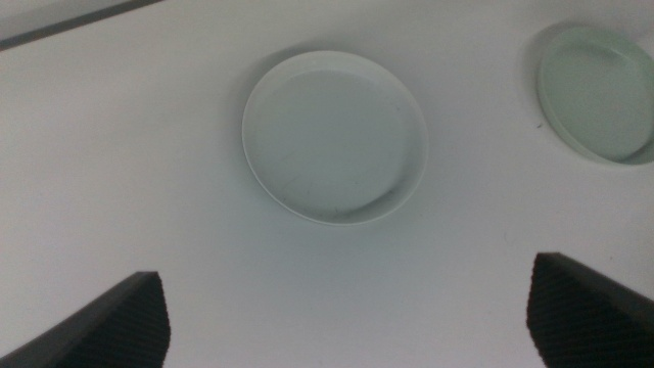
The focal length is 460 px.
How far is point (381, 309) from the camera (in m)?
0.431
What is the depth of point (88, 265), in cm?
39.2
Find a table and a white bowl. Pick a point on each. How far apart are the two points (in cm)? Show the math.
Table: pixel (133, 175), depth ≈ 42.4 cm
White bowl: pixel (334, 135), depth ≈ 47.9 cm
Difference in the image plane ≈ 18.9 cm
Depth difference = 47.9 − 42.4 = 5.5 cm
Total distance = √(difference in the image plane² + depth difference²) = √(18.9² + 5.5²) = 19.7 cm
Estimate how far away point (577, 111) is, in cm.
55.3
